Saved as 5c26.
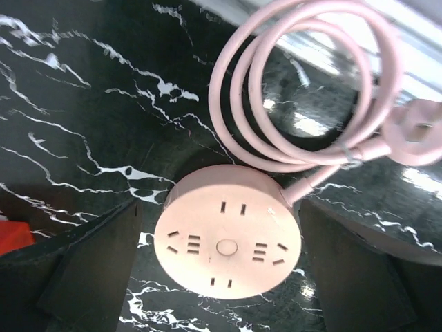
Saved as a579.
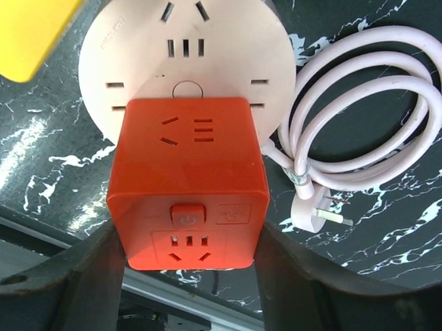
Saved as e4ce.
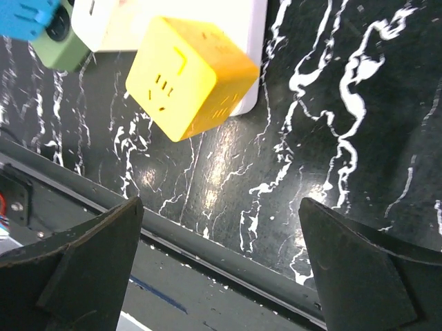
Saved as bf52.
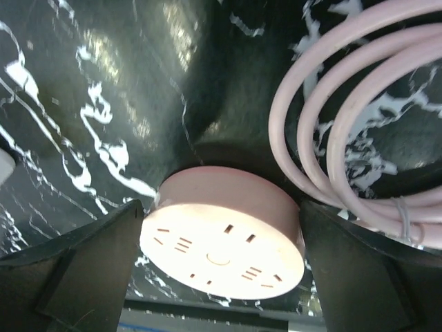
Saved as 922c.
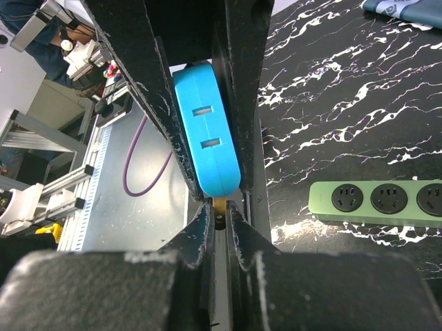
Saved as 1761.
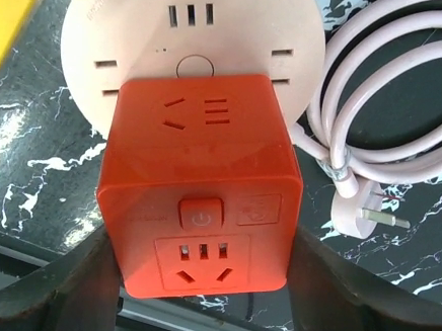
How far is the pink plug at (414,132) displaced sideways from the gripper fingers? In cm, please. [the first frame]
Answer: 10.8 centimeters to the right
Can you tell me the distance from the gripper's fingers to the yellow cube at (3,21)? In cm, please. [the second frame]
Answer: 10.7 centimeters
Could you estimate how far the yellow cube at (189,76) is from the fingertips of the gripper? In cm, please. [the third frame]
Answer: 7.8 centimeters
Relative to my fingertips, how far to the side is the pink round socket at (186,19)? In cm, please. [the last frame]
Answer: 0.6 centimeters to the left
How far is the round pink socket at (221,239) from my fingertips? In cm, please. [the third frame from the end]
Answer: 2.0 centimeters
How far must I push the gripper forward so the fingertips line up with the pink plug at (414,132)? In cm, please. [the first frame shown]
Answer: 2.9 centimeters
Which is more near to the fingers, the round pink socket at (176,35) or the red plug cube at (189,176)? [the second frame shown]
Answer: the red plug cube
